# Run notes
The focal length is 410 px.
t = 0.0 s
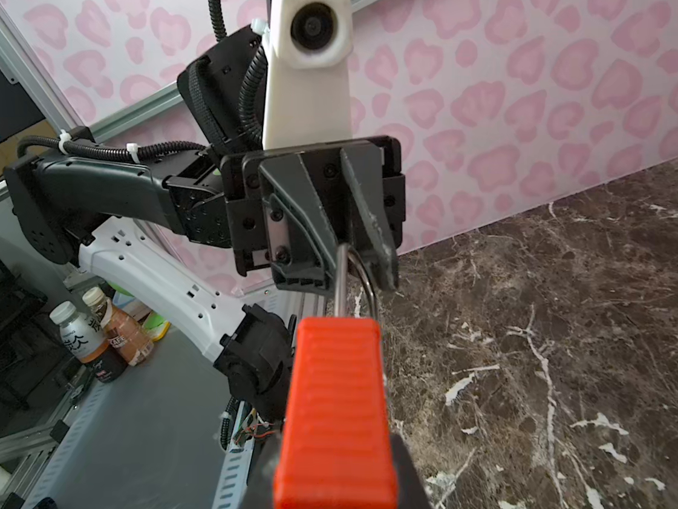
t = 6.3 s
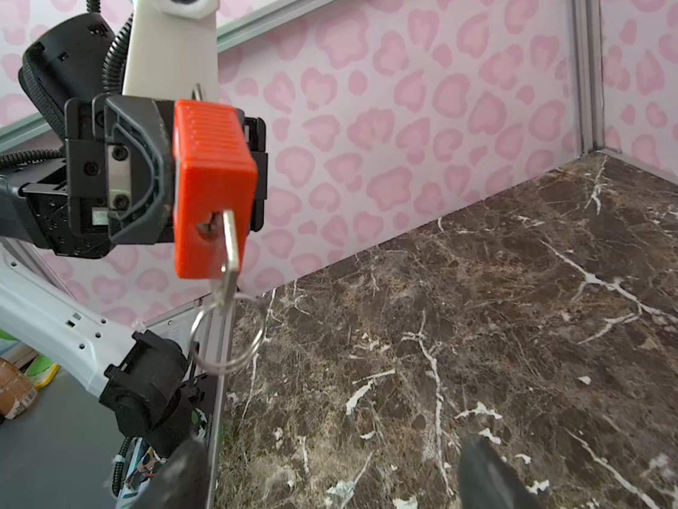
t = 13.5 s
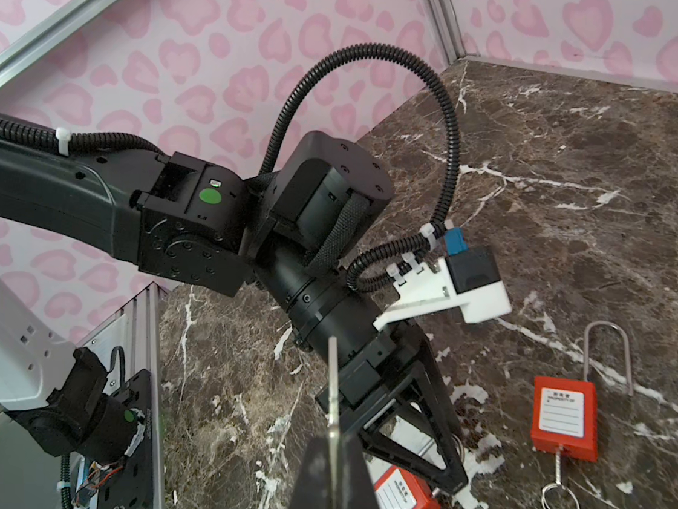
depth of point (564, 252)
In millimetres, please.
Around 398mm.

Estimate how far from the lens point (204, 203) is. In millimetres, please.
Around 271mm.

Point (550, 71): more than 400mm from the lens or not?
Yes.

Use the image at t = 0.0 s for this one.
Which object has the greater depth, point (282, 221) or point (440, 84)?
Point (440, 84).

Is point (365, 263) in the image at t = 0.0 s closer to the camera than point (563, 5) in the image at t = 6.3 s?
Yes.

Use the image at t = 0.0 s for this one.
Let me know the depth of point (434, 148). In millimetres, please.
Around 705mm.

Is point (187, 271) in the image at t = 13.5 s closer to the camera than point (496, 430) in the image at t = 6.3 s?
Yes.

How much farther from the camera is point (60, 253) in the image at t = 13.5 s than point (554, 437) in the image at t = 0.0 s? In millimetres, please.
288mm.

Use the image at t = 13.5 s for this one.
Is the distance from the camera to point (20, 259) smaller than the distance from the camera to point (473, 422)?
No.

